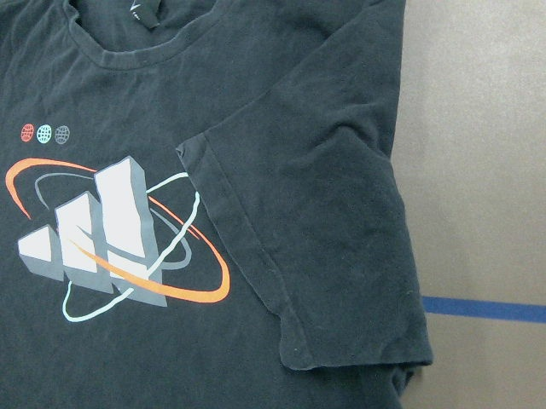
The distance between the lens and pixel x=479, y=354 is 228 mm.
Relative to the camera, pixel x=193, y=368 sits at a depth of 279 mm.
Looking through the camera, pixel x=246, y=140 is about 290 mm away.
